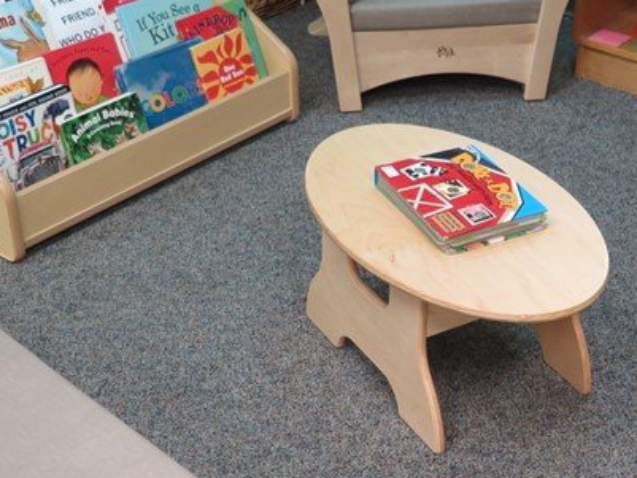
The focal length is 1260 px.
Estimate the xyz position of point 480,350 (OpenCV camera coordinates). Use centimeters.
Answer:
(35, 24, 270)

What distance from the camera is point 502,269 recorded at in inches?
91.5

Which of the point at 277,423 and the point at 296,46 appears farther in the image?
the point at 296,46

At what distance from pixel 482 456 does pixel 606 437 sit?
26 cm

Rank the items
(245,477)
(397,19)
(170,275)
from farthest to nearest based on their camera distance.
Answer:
(397,19) → (170,275) → (245,477)

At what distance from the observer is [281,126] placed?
11.6ft

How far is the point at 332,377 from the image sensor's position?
2632 mm

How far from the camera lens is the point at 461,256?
7.74ft

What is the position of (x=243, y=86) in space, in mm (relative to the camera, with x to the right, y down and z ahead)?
(-193, -403, 3384)

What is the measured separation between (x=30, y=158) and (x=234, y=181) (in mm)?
549

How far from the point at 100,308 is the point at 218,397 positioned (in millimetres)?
405

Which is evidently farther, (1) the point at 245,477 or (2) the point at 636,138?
(2) the point at 636,138

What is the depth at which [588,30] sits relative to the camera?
3814mm

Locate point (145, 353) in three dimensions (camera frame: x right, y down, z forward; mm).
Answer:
(-358, 240, 2706)

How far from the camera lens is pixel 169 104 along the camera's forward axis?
3.23 meters

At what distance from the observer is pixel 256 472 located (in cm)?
240

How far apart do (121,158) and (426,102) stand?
1.00m

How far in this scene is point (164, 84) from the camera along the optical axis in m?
3.22

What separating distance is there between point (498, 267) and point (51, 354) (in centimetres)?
98

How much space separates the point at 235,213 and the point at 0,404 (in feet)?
3.95

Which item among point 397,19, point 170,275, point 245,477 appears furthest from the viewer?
point 397,19

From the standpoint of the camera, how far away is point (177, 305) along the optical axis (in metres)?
2.85

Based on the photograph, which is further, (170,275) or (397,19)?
(397,19)
